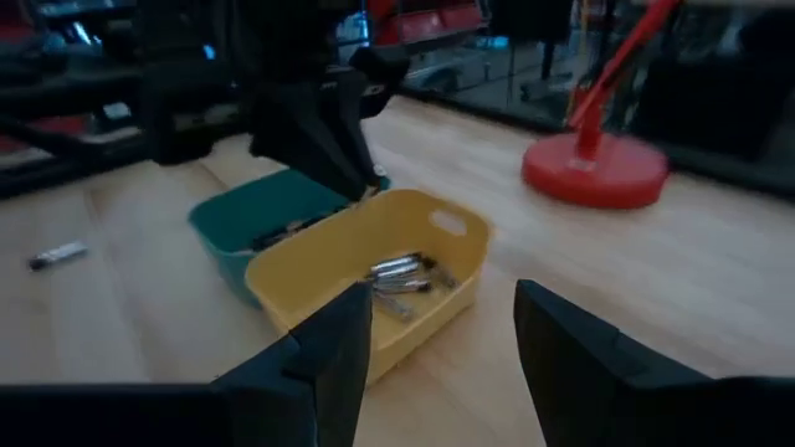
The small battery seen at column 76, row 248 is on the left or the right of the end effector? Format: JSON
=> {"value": "left"}
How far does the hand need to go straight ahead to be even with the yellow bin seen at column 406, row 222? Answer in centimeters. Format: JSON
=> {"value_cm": 21.3}
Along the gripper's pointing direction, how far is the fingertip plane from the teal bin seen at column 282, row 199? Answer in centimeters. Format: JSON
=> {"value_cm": 26.4}
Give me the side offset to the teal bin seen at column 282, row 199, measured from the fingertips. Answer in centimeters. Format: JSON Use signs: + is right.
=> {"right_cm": -12.1}
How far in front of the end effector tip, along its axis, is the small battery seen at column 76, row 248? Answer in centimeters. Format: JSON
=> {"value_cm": 25.5}
